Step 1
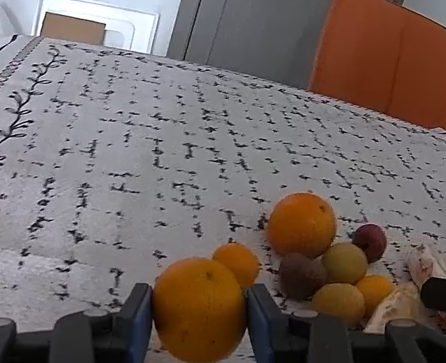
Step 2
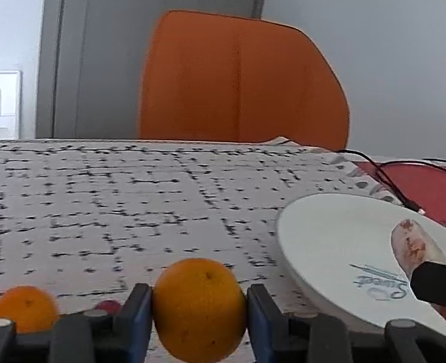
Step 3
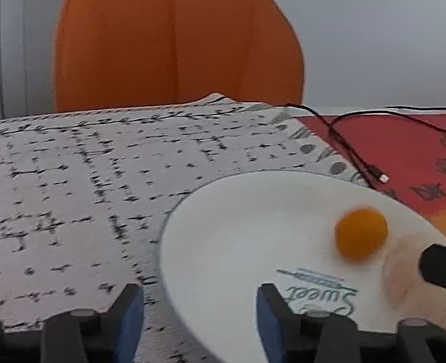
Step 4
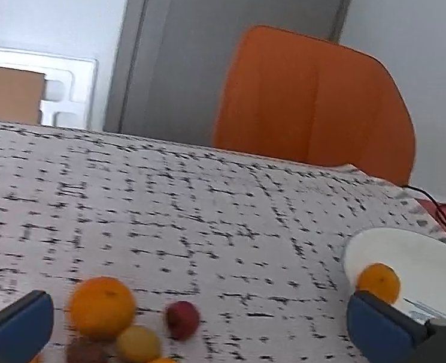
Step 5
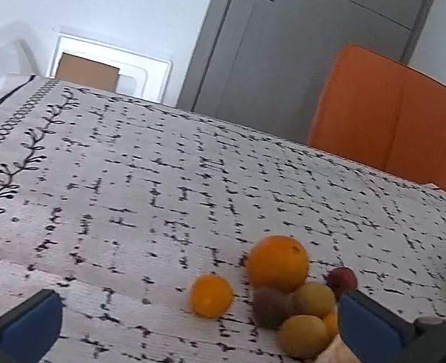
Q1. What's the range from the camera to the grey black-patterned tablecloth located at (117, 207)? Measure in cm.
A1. 30.9

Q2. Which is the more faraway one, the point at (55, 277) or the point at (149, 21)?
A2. point at (149, 21)

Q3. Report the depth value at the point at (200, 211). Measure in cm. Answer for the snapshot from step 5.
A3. 34.7

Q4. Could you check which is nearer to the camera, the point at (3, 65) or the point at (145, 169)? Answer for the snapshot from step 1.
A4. point at (145, 169)

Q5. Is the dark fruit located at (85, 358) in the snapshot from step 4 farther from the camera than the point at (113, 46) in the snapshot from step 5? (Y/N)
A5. N

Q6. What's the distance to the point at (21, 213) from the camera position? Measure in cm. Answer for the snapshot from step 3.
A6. 30.6

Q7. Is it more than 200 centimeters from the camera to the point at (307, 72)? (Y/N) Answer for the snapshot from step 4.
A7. N

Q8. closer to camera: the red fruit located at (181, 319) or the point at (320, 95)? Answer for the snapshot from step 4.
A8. red fruit located at (181, 319)

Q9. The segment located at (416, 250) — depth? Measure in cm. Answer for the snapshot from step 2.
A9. 21.3

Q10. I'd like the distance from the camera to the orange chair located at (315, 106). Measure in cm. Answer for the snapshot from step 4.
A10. 90.3

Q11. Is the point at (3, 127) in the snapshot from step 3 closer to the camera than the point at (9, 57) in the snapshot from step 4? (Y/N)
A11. Y

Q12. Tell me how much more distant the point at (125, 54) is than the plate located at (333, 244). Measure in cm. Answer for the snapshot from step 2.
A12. 127.7

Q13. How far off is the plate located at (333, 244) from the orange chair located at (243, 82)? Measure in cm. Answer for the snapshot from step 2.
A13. 56.7

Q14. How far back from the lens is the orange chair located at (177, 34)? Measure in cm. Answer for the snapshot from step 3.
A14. 76.9

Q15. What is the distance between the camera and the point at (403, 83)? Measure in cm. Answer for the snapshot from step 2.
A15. 114.5

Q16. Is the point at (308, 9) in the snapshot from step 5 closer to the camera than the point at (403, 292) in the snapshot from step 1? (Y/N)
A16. N

